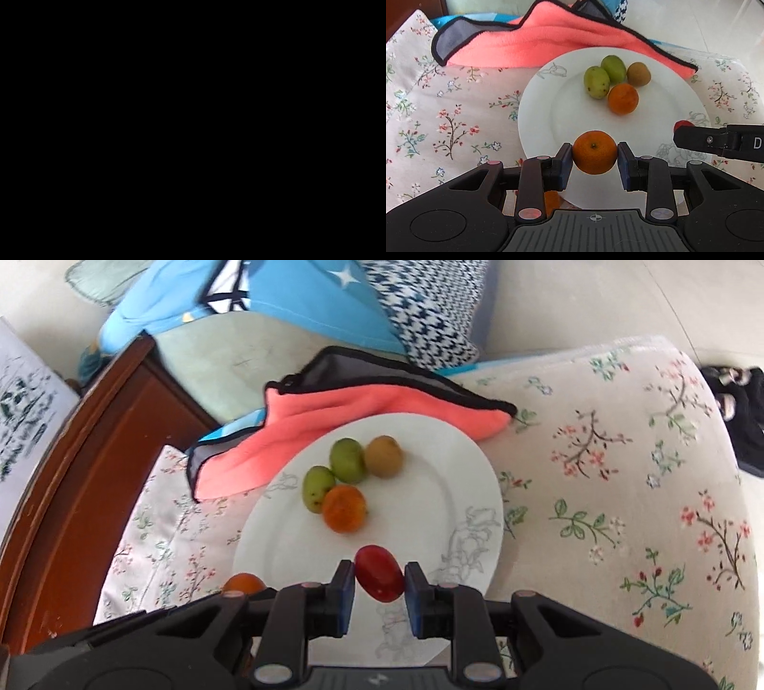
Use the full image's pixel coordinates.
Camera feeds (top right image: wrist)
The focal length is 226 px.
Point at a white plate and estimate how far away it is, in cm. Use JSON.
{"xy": [536, 124], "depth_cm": 20.4}
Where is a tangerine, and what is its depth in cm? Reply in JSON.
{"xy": [595, 152], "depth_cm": 13.8}
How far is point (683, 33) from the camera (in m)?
1.043
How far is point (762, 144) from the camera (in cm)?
9.2
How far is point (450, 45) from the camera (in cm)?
24.5
